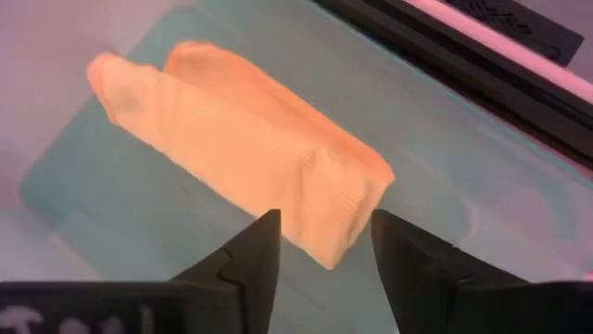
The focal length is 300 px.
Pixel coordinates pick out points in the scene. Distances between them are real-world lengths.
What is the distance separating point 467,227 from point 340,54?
0.408 feet

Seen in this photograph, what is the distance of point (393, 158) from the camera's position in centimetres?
17.2

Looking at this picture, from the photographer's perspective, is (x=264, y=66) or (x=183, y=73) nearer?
(x=183, y=73)

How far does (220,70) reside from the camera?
157mm

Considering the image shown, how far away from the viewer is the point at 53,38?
0.666 ft

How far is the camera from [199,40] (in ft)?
0.64

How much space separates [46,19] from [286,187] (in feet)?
0.70

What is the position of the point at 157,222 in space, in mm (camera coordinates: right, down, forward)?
(-84, 32, 178)

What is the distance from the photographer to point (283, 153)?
133mm

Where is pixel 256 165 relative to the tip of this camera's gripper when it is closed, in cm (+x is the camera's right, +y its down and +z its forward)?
(-3.0, -2.0, 3.0)

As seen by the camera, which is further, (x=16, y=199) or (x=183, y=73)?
(x=16, y=199)

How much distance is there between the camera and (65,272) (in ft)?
0.58

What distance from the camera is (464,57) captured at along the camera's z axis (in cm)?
17.2

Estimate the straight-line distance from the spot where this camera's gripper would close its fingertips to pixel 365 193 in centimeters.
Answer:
2.7

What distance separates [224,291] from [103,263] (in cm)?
16.9

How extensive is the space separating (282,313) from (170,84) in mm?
131

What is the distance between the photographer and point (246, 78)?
0.16 meters

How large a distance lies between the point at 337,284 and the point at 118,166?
5.90 inches

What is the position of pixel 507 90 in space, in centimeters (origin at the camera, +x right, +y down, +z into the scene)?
(11.9, -4.4, 16.8)

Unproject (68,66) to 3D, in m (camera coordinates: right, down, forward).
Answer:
(-0.154, -0.068, 0.199)

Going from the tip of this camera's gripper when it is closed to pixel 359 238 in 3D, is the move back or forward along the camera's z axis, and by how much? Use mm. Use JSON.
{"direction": "forward", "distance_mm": 58}

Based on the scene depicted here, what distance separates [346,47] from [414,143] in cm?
7.1

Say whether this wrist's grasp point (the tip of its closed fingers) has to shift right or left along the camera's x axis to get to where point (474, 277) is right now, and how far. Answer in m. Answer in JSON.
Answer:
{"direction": "right", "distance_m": 0.025}

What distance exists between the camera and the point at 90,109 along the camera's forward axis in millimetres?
193

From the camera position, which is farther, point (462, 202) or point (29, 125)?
point (29, 125)
